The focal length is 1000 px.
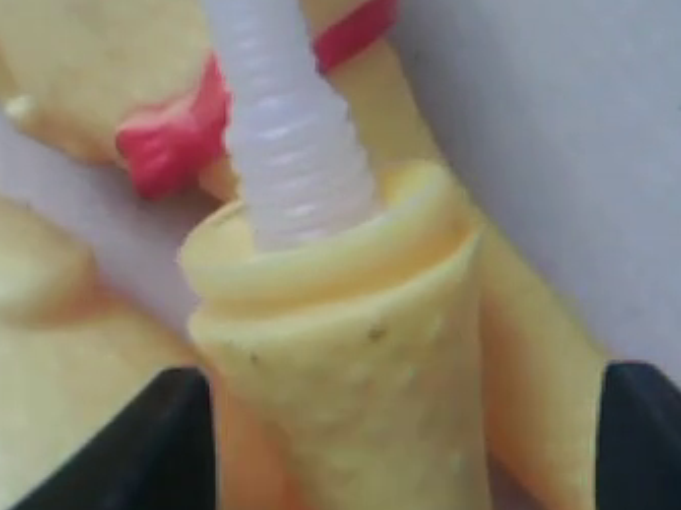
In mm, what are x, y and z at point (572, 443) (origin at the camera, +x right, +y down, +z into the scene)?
(35, 29, 154)

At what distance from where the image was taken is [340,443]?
128 millimetres

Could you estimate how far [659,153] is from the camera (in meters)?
0.194

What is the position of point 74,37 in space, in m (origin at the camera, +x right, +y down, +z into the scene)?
(-0.041, -0.033, 0.154)

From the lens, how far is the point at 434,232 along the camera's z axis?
0.407ft

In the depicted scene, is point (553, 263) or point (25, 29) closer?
point (25, 29)

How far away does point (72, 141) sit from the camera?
170 mm

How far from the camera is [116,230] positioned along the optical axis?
196mm

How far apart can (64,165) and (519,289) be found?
9.3cm

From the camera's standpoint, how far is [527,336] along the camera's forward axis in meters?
0.155

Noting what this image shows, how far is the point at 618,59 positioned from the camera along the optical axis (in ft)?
0.637

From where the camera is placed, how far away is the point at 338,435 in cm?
12.7

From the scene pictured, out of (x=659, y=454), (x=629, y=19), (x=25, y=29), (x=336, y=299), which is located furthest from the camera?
(x=629, y=19)

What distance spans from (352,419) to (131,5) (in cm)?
6.9

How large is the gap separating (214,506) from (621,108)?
11.7cm

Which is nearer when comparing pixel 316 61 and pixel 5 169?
pixel 316 61

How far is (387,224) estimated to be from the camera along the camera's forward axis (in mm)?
120

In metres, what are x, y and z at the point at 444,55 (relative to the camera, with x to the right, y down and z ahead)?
(0.021, -0.039, 0.195)

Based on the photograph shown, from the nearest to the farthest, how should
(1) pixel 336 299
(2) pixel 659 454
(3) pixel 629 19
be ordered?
(2) pixel 659 454
(1) pixel 336 299
(3) pixel 629 19

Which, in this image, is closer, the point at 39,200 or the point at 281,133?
the point at 281,133

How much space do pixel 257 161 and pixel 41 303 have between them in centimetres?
4.0

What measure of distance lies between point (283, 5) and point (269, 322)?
0.039m
